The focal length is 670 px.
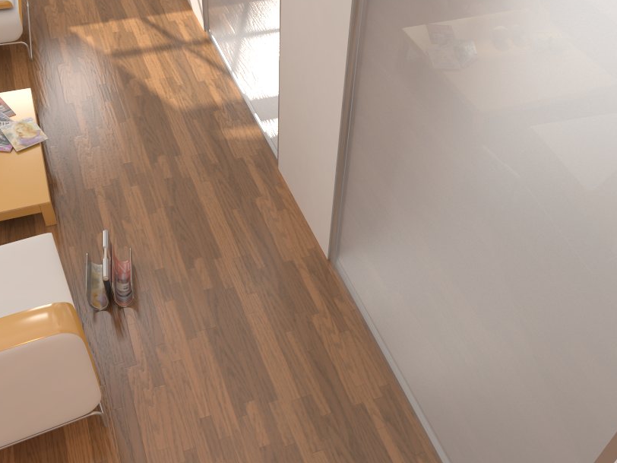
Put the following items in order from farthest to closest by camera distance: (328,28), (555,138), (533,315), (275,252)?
(275,252) > (328,28) > (533,315) > (555,138)

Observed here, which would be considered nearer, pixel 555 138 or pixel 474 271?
pixel 555 138

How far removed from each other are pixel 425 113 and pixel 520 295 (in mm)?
613

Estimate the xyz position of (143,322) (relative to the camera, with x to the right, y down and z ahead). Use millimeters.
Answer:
(-709, 391, 2895)

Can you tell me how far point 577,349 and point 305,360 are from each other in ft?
4.56

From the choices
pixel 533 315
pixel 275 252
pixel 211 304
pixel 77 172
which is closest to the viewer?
pixel 533 315

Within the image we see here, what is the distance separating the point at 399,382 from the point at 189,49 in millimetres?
2772

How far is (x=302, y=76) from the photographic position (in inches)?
115

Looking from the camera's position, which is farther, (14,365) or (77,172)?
(77,172)

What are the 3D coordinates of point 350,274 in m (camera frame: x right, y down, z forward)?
(0.19, 0.19, 2.99)

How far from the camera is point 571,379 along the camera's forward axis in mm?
1644

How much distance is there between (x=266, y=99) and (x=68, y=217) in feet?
3.90

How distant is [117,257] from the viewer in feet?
10.3

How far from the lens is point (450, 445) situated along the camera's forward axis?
2.40 metres

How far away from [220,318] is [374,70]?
128 cm

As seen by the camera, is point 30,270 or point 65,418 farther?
point 30,270

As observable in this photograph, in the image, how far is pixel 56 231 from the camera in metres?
3.25

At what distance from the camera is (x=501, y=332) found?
6.22 ft

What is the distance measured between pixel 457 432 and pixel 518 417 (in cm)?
45

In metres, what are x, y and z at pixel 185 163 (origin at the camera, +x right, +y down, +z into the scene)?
(-0.67, -0.37, 3.64)

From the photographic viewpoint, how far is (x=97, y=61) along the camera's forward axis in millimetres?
4317

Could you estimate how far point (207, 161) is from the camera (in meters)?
3.66

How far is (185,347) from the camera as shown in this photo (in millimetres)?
2815
